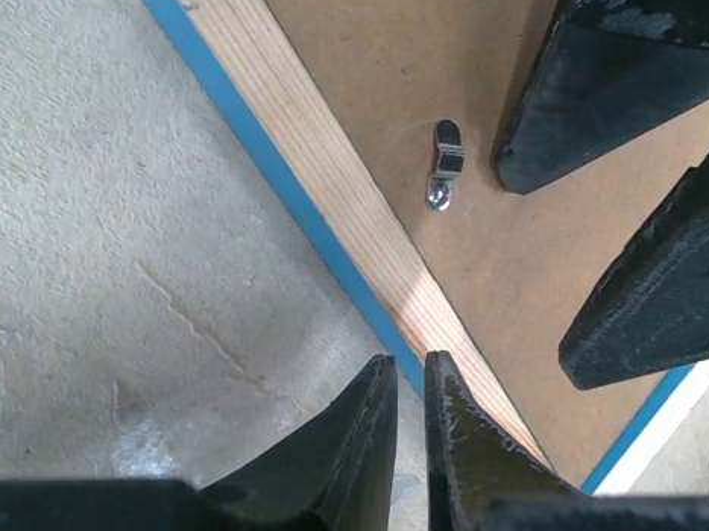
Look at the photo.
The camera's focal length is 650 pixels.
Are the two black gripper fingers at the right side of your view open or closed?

Open, with a gap between them

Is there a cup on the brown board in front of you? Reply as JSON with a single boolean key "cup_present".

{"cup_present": false}

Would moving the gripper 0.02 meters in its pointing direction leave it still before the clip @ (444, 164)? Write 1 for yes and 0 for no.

1

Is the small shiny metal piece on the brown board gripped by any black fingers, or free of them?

Free of them

